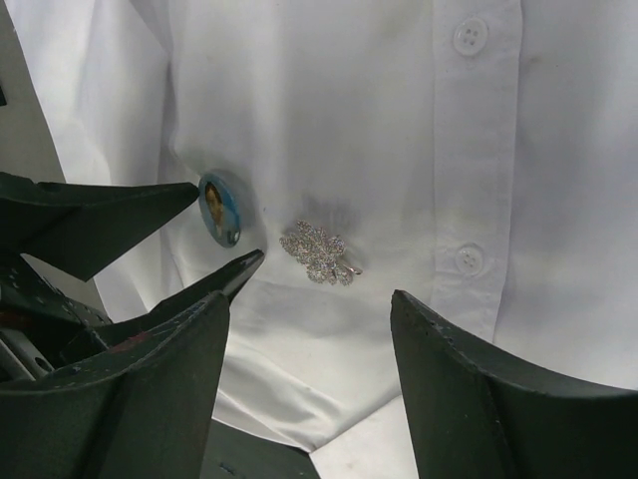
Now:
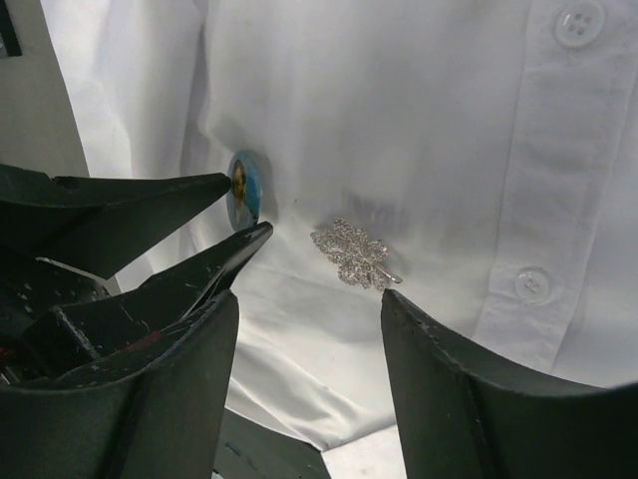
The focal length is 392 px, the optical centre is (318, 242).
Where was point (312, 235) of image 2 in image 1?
[281, 240]
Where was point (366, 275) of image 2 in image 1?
[331, 272]
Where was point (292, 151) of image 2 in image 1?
[256, 165]
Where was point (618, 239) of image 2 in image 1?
[529, 209]
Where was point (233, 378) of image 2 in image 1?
[222, 390]
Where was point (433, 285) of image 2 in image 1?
[388, 272]
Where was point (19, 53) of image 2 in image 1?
[4, 103]
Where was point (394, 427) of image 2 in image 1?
[375, 417]
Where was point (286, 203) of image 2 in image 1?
[255, 213]
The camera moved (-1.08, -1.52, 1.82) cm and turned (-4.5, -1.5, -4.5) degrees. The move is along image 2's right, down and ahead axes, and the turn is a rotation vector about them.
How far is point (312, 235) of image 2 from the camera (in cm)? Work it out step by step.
Match in image 1: (281, 240)
Lens distortion: small
Corrected for the turn = (281, 240) rotated by (4.5, 1.5, 4.5) degrees = (293, 207)
Shift in y = 207 - 235 = -28 px
Pixels from centre = 207 - 242 = -35 px
Depth = (focal length * move down - pixels from centre * move ahead) / shift = (392 * (-1.52) - (-35) * 1.82) / (-28) = (-595.84 - (-63.7)) / (-28) = -532.14 / (-28) = 19.0 cm
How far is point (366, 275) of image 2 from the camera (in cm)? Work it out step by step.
Match in image 1: (331, 272)
Lens distortion: small
Corrected for the turn = (331, 272) rotated by (4.5, 1.5, 4.5) degrees = (340, 243)
Shift in y = 243 - 275 = -32 px
Pixels from centre = 243 - 242 = 1 px
Depth = (focal length * move down - pixels from centre * move ahead) / shift = (392 * (-1.52) - 1 * 1.82) / (-32) = (-595.84 - 1.82) / (-32) = -597.66 / (-32) = 18.7 cm
